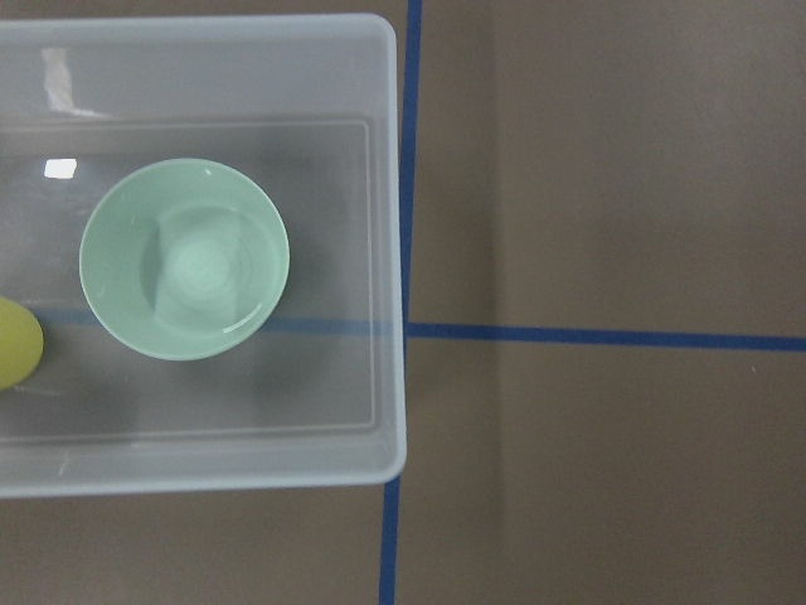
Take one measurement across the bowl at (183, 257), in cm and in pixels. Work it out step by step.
Real size ≈ 11.9 cm
Opposite edges: (110, 332), (257, 185)
Size in the image = √((257 - 110)² + (332 - 185)²) = 208 px
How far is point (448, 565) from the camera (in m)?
0.371
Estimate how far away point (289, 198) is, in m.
0.390
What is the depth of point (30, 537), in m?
0.361
